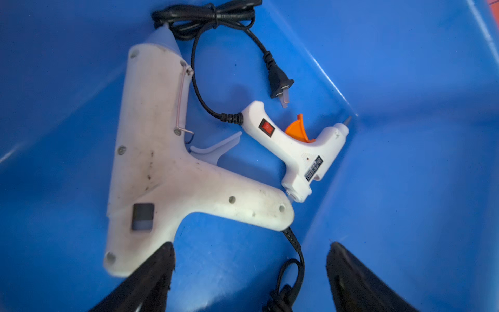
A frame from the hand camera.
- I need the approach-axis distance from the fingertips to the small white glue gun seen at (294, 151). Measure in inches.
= 3.8
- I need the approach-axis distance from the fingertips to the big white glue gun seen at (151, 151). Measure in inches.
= 1.5
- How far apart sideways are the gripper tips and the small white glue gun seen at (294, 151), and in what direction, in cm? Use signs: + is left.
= -4.4
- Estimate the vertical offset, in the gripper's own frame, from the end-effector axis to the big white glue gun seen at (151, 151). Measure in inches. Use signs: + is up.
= 1.5
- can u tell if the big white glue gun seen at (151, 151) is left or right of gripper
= left
